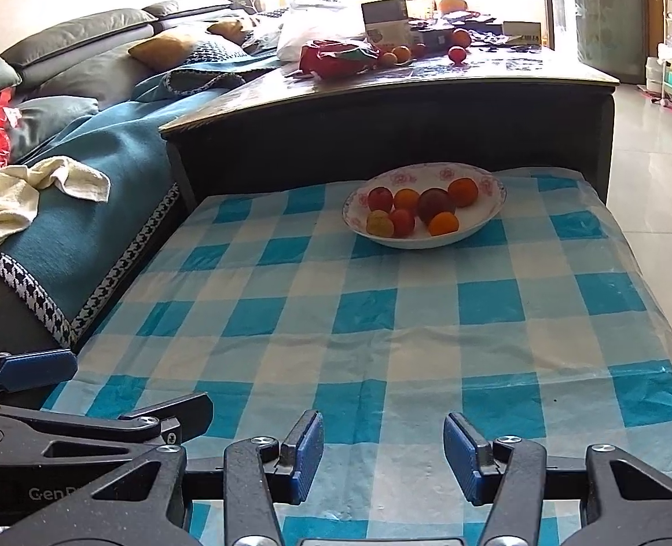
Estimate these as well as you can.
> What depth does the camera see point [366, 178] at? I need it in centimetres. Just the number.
58.0
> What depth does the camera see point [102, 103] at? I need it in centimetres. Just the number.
111.3
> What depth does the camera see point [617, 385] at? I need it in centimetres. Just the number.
24.3
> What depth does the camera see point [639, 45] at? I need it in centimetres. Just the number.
199.2
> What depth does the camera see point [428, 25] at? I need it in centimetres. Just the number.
78.1
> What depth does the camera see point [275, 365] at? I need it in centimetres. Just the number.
35.0
